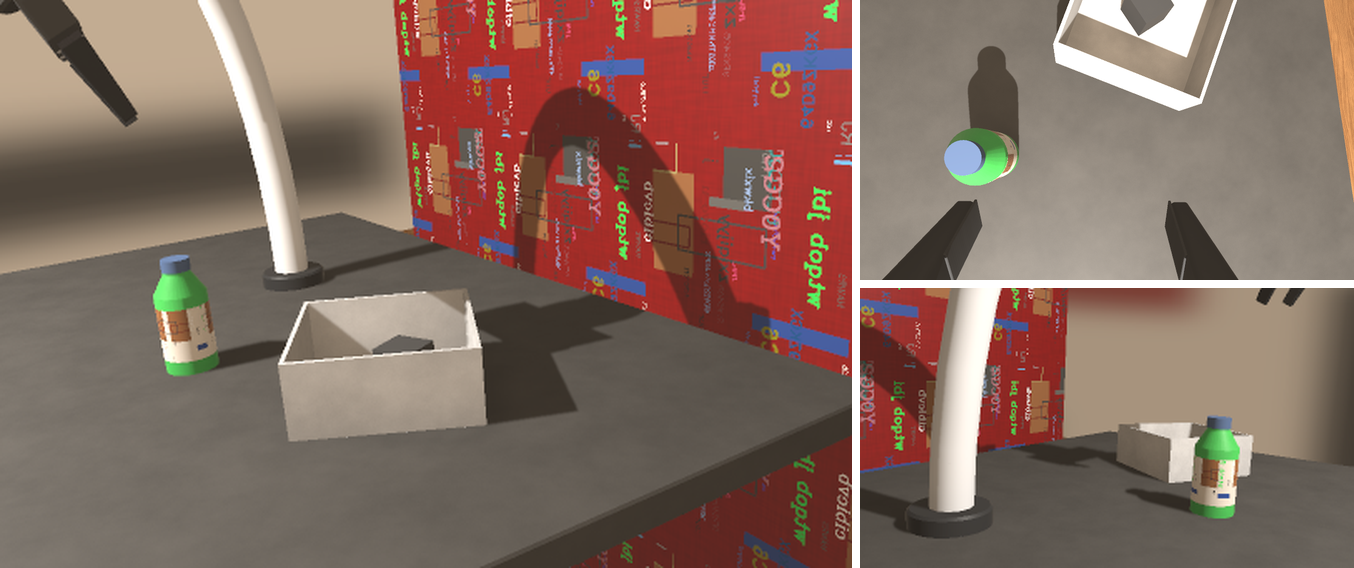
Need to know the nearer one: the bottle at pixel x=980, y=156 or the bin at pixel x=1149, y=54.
the bottle
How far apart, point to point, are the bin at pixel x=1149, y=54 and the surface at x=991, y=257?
12.7 inches
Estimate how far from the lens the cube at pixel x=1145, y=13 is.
14.3 inches
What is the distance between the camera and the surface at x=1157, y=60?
16.0 inches
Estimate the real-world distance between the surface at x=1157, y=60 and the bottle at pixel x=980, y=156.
10.0 inches
